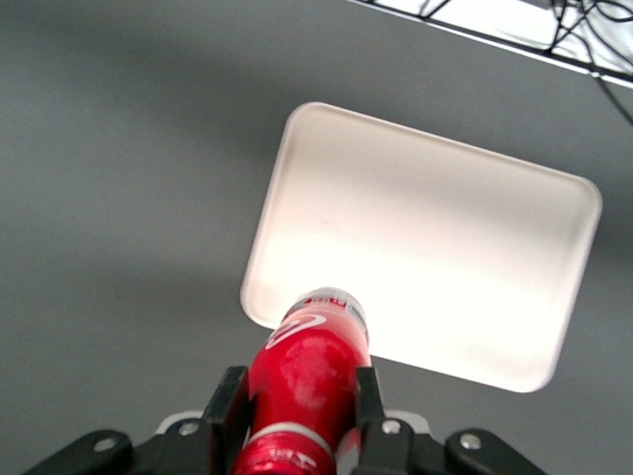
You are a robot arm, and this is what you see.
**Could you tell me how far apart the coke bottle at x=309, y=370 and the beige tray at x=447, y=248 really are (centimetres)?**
41.8 centimetres

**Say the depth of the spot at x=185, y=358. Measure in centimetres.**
53.4 centimetres

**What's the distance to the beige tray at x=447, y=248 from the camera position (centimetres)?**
53.0 centimetres

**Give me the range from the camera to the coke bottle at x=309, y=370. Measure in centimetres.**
14.3 centimetres

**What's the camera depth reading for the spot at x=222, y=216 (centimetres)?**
52.7 centimetres

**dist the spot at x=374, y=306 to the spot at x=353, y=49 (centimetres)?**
30.1 centimetres

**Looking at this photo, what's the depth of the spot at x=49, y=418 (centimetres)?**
53.5 centimetres

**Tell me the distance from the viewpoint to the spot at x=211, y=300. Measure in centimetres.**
53.1 centimetres

